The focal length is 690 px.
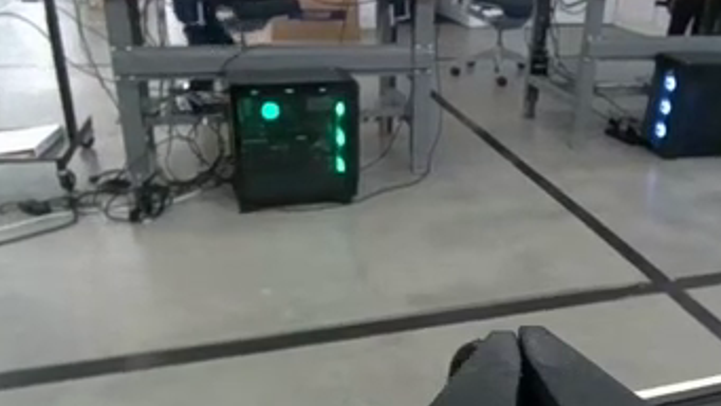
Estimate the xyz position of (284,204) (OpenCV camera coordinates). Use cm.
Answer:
(-28.0, 0.7, 268.4)

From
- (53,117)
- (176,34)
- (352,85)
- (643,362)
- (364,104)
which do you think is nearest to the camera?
(643,362)

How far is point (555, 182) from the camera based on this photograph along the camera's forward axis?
9.332ft

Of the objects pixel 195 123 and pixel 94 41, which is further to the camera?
pixel 94 41

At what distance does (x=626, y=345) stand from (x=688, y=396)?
157.5cm

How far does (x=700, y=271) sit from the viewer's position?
2124 mm

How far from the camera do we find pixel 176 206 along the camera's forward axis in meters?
2.64

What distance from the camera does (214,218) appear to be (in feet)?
8.35

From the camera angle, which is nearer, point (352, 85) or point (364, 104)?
point (352, 85)

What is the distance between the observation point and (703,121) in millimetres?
3036

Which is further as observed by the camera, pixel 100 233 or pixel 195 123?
pixel 195 123

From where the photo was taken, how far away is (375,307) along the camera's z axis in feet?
6.51

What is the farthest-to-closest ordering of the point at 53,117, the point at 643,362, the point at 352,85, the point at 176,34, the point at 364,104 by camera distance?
the point at 364,104 → the point at 53,117 → the point at 176,34 → the point at 352,85 → the point at 643,362

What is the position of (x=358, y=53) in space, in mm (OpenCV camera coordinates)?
(1, -581, 2740)

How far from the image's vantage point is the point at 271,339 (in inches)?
72.96

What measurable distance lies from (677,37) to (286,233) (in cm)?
216.9

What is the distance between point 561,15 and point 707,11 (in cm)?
73.7

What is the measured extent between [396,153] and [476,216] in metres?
0.72

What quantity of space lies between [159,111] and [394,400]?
1.61m

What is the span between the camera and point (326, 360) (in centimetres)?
175.7

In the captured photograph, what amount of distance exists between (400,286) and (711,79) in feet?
6.19

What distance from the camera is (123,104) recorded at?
263.8 cm

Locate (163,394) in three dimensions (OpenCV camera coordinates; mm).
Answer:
(-454, 450, 1650)
